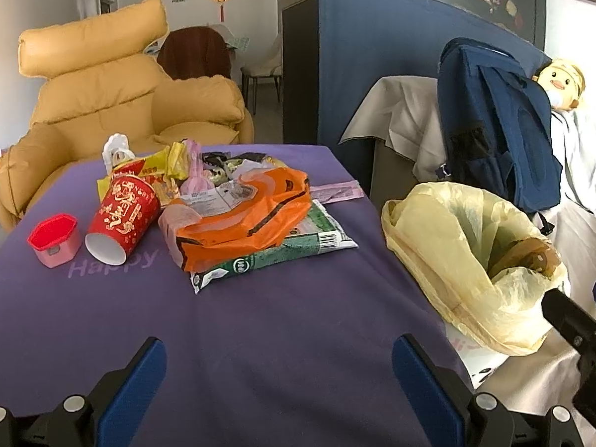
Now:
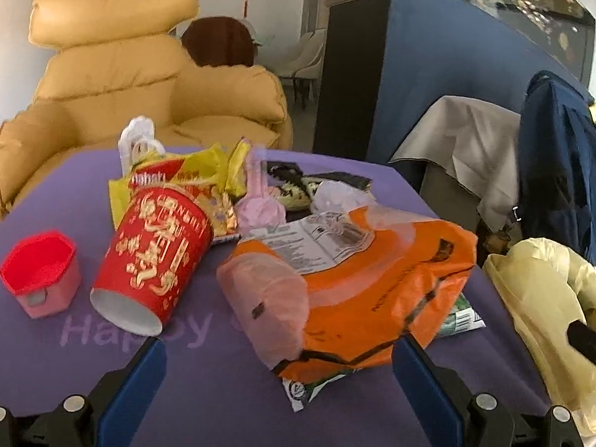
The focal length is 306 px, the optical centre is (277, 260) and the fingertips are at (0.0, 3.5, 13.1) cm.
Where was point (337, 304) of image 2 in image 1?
[222, 229]
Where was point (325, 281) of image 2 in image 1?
[220, 218]
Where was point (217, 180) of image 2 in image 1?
[166, 170]
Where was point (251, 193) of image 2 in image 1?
[190, 176]
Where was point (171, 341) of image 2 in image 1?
[132, 266]
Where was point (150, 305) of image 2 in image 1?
[117, 239]
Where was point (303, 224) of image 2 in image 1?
[217, 189]
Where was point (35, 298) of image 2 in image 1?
[52, 251]
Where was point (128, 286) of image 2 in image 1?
[105, 229]
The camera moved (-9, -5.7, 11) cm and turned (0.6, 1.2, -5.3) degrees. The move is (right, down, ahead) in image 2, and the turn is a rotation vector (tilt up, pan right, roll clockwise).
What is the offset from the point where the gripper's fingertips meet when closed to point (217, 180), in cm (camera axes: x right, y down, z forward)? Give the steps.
Same point in image 1: (166, 170)
Lens distortion: too large to triangulate
Depth ≈ 26.2 cm
Right of the camera ≈ -5.3 cm
Down from the camera ≈ -7.1 cm
Offset = (right, down, depth) - fingertips = (-5.3, -7.1, 26.2) - (0.0, 3.5, 13.1) = (-5.3, -10.6, 13.1) cm
Between the fingers? no
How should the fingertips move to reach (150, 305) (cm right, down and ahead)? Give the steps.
Same point in image 1: (117, 239)
Lens distortion: too large to triangulate
Depth ≈ 15.6 cm
Right of the camera ≈ -6.9 cm
Down from the camera ≈ 2.5 cm
Offset = (right, down, depth) - fingertips = (-6.9, 2.5, 15.6) - (0.0, 3.5, 13.1) = (-6.9, -1.0, 2.5) cm
Between the fingers? no
